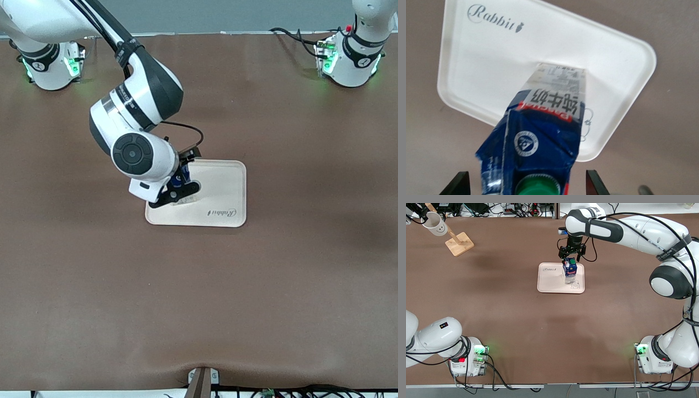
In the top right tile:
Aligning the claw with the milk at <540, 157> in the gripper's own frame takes 0.010 metres to the right and 0.026 metres up.
